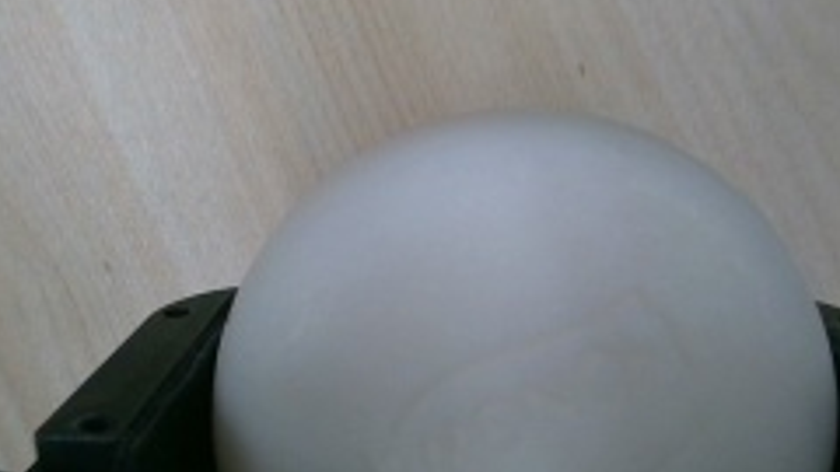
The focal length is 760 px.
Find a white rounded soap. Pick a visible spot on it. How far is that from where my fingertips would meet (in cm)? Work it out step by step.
Where the fingertips would meet: at (485, 323), depth ≈ 11.2 cm
White rounded soap: at (526, 375), depth ≈ 6.8 cm
Ahead = object depth − fingertip depth = 6.8 − 11.2 = -4.4 cm
Right of the fingertips ≈ 0.0 cm
Down from the fingertips ≈ 0.2 cm
Straight-line distance = √(ahead² + right² + down²) = √((-4.4)² + 0.0² + 0.2²) = 4.4 cm
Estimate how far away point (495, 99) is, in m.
0.138
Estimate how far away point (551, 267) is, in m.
0.068
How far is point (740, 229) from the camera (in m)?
0.073
